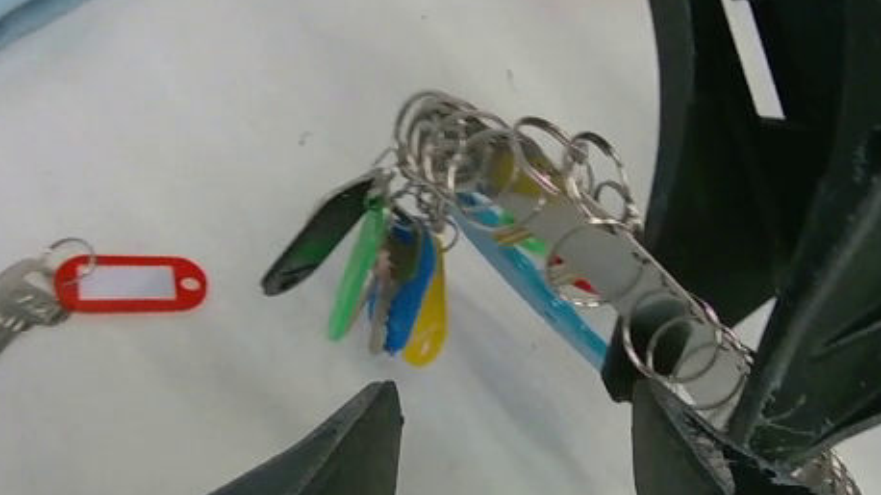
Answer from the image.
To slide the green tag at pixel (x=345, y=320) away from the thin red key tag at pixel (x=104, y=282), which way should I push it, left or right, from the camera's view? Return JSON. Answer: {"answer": "right"}
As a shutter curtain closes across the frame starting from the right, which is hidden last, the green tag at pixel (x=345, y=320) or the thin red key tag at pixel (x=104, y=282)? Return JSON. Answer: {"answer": "the thin red key tag"}
